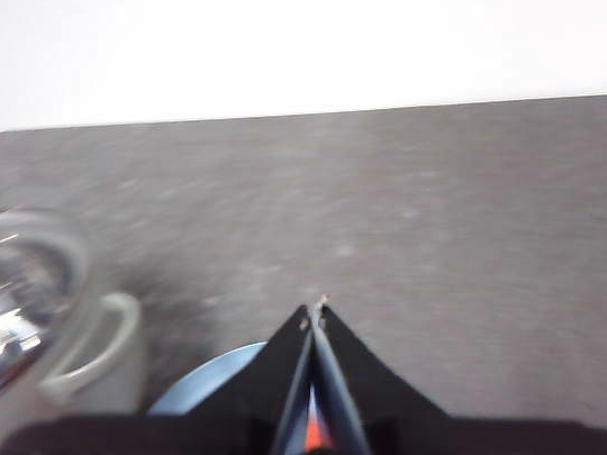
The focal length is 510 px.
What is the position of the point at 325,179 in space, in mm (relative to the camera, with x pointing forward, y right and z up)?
(643, 28, 62)

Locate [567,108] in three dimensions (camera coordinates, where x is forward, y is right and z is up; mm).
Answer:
(675, 354, 160)

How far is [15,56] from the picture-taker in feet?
2.882

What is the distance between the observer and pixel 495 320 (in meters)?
0.423

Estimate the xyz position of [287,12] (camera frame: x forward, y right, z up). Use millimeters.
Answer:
(729, -23, 310)

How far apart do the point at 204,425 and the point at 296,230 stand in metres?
0.512

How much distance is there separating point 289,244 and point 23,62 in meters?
0.648

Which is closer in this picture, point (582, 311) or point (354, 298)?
point (582, 311)

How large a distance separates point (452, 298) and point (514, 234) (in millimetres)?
107

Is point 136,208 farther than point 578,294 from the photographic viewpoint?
Yes

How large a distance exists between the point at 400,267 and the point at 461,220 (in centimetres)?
9.4

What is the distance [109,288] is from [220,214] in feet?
0.869

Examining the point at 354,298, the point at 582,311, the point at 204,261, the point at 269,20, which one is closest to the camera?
the point at 582,311

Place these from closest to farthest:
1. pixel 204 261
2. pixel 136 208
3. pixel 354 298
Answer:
pixel 354 298, pixel 204 261, pixel 136 208

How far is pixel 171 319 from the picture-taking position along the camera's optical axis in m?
0.491

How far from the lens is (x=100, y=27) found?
0.810 metres

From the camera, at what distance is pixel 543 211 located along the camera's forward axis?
51.8 cm

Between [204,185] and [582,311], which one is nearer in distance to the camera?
[582,311]

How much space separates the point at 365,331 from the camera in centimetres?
43.8

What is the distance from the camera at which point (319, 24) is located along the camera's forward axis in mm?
727

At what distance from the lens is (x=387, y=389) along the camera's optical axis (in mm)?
87

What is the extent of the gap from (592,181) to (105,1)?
0.725m

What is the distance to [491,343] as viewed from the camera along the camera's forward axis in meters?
0.406
